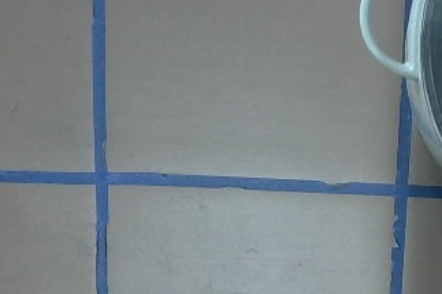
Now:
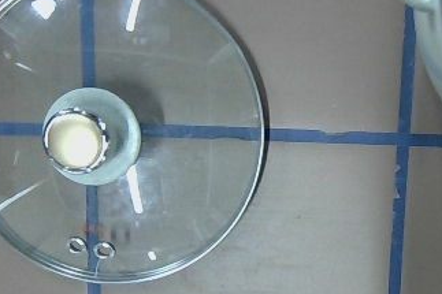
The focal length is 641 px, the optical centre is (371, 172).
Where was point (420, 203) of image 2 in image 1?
[418, 252]
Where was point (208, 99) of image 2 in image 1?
[213, 150]
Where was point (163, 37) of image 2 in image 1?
[170, 91]
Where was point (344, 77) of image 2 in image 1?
[343, 130]
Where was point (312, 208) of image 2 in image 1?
[312, 256]
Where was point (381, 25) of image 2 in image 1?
[379, 80]
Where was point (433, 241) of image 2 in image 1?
[430, 290]
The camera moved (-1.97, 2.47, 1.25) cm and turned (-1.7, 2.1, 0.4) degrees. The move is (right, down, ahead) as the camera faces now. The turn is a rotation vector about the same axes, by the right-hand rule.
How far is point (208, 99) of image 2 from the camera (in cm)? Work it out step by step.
In image 1: (213, 150)
Lens distortion: small
Corrected for the turn = (213, 150) rotated by (1.7, -2.1, -0.4) degrees = (187, 132)
Parallax in y = 132 - 99 = 33 px
Pixels from centre = 132 - 172 = -40 px
Depth = (focal length * move down - pixels from centre * move ahead) / parallax = (641 * 2.47 - (-40) * 1.25) / 33 = (1583.27 - (-50)) / 33 = 1633.27 / 33 = 49.5 cm
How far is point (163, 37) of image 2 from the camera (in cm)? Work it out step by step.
In image 1: (170, 91)
Lens distortion: small
Corrected for the turn = (170, 91) rotated by (1.7, -2.1, -0.4) degrees = (142, 72)
Parallax in y = 72 - 37 = 35 px
Pixels from centre = 72 - 172 = -100 px
Depth = (focal length * move down - pixels from centre * move ahead) / parallax = (641 * 2.47 - (-100) * 1.25) / 35 = (1583.27 - (-125)) / 35 = 1708.27 / 35 = 48.8 cm
